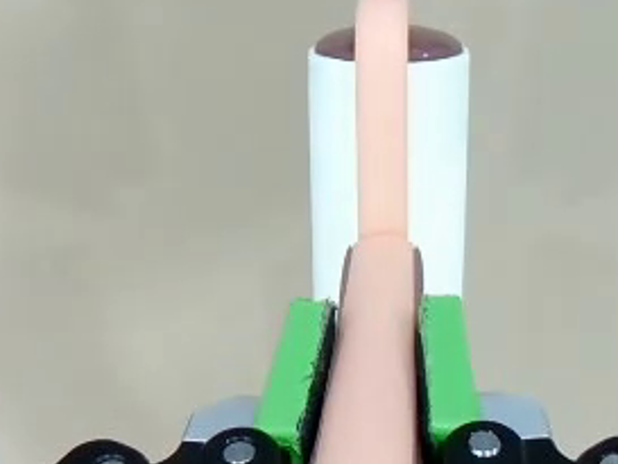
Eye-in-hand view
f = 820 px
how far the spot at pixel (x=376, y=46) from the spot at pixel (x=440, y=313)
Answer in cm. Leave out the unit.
6.3
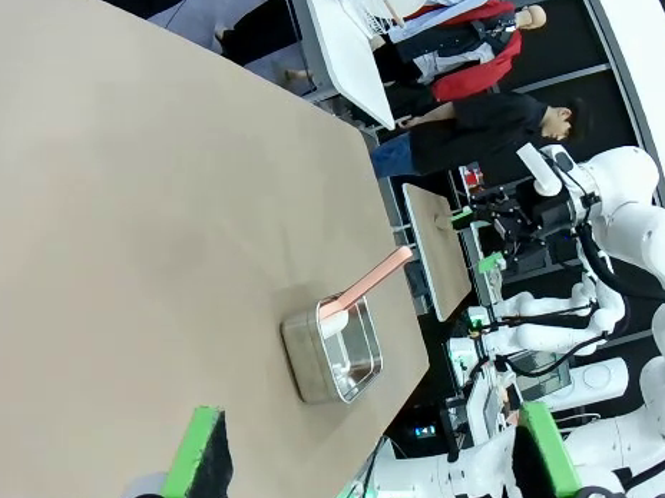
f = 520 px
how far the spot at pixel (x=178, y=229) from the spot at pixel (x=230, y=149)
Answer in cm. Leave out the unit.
17.3
